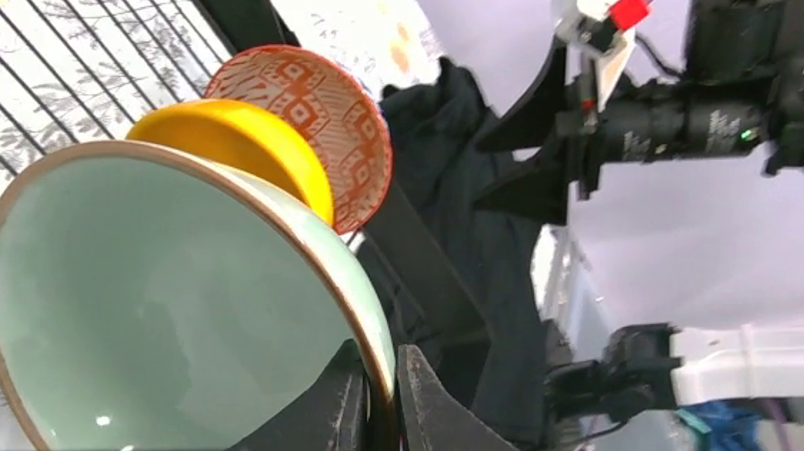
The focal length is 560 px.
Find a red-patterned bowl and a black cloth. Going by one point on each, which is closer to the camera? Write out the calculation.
Red-patterned bowl: pixel (292, 82), depth ~ 34.0 cm
Black cloth: pixel (434, 120), depth ~ 52.6 cm
Comparison: 34.0 < 52.6
Closer to the camera: red-patterned bowl
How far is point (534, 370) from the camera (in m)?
0.573
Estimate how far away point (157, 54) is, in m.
0.348
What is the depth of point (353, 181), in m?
0.325
